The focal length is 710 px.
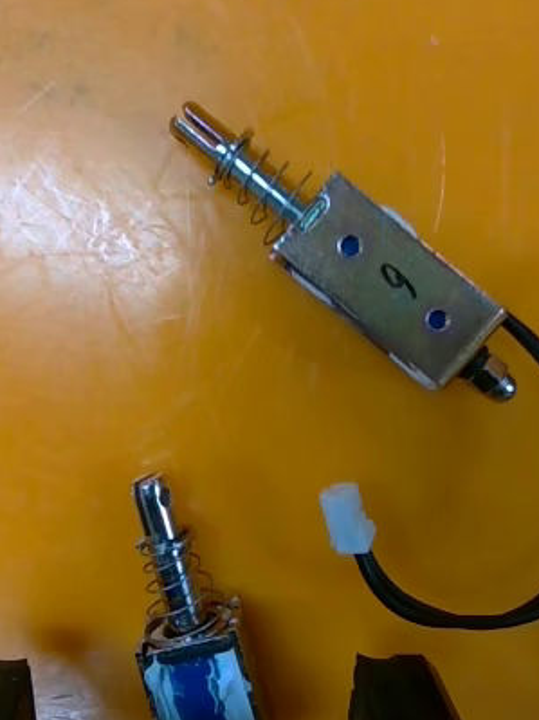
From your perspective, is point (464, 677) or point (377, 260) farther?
point (464, 677)

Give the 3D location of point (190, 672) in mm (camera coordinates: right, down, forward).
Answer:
(-12, 45, 102)

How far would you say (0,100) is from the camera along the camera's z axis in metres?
0.105

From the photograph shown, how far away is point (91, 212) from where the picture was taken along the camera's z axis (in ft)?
0.352

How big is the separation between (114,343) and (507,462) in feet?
0.209

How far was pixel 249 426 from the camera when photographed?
0.366 ft

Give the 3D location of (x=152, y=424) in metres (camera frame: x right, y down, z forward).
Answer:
(-0.019, 0.010, 0.111)

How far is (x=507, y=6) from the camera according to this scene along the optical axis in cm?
10.7

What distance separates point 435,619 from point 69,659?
0.059m

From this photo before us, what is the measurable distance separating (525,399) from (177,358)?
0.176 feet

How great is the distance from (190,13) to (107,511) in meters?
0.078

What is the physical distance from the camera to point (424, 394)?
0.368ft

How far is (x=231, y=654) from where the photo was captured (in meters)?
0.102

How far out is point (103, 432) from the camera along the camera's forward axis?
111 mm

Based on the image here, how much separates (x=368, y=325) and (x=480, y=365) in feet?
0.058

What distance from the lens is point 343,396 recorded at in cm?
11.2

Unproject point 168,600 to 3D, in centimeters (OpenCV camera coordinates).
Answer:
(-1.6, 3.7, 10.9)

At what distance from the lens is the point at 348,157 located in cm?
10.8

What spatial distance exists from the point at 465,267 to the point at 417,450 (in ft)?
0.095
